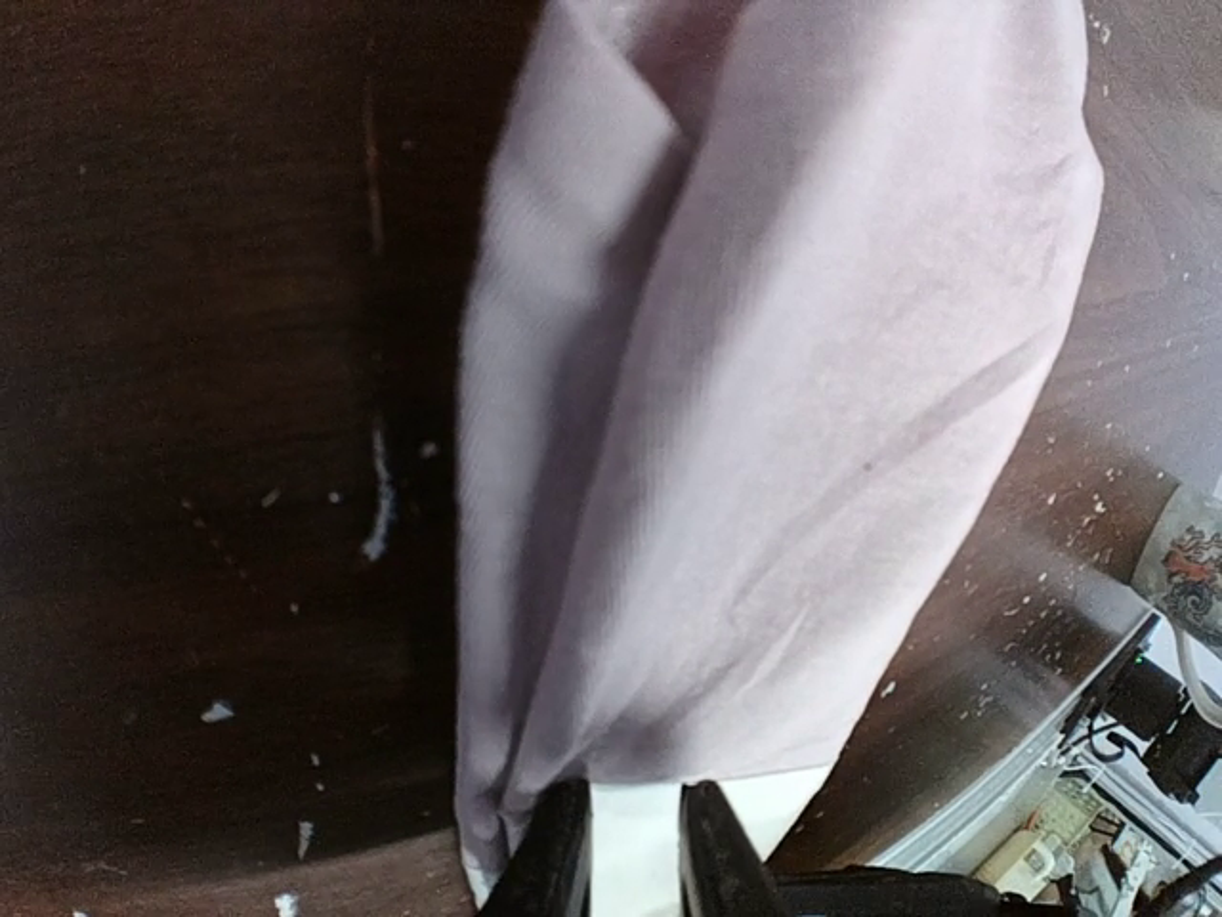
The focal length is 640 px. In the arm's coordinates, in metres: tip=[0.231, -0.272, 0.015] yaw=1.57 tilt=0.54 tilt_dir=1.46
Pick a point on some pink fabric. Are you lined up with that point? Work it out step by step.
Pink fabric: at (791, 228)
Where the gripper would land: (618, 783)
Offset right in the picture ≈ 0.020 m
Offset up in the picture ≈ 0.084 m
Picture right, in the arm's axes = (cos(yaw), sin(yaw)) = (cos(1.57), sin(1.57)) = (0.001, 1.000)
Picture up, in the arm's axes = (-sin(yaw), cos(yaw)) = (-1.000, 0.001)
Move = offset right · picture right + offset up · picture up = 0.020 · (0.001, 1.000) + 0.084 · (-1.000, 0.001) = (-0.084, 0.020) m
Target = tip + move = (0.231, -0.272) + (-0.084, 0.020) = (0.147, -0.252) m
Length of the move = √((-0.084)² + 0.020²) = 0.086 m
Lined up (within 0.02 m)? 0.086 ≥ 0.02, so no
